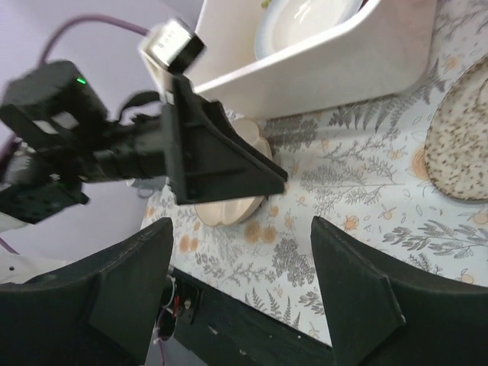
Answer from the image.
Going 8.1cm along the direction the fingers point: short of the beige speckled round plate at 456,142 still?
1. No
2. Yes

2

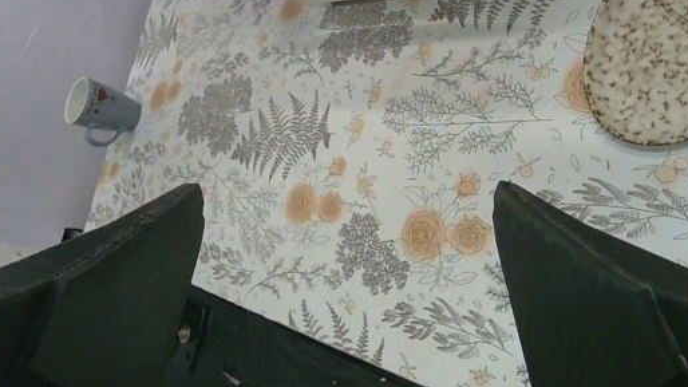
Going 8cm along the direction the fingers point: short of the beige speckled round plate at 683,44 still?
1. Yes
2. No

1

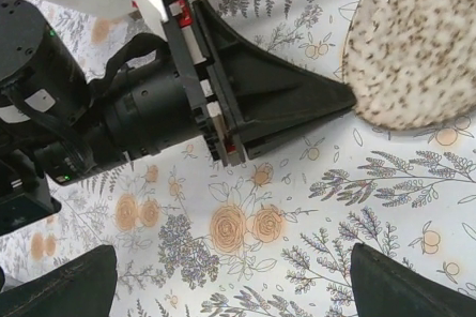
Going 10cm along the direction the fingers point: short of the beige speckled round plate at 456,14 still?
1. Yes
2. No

1

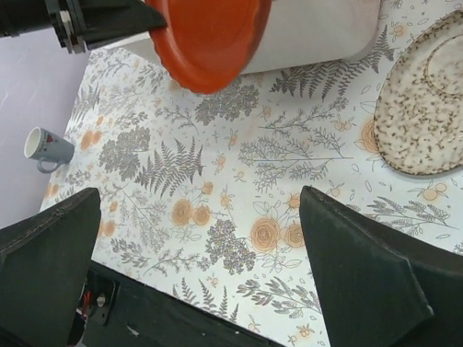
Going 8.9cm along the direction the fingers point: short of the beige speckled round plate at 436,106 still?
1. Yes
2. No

1

